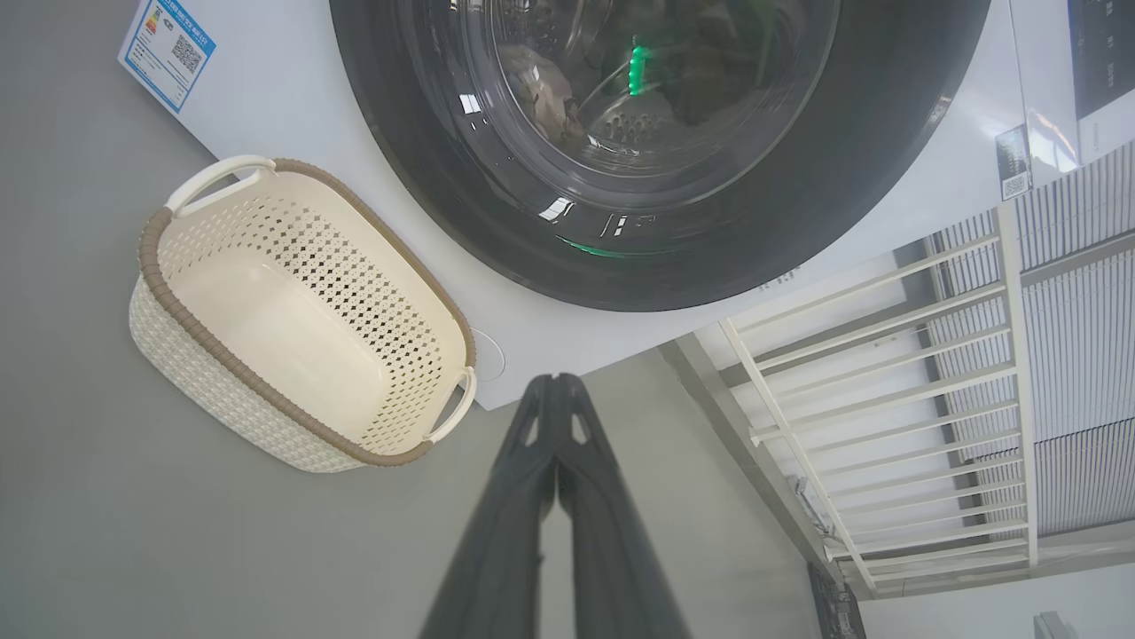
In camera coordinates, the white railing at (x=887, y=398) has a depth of 154 centimeters.
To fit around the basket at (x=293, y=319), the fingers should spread 28 centimeters.
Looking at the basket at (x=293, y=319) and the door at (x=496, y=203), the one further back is the basket.
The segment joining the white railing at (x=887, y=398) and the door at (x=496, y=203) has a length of 173 centimeters.
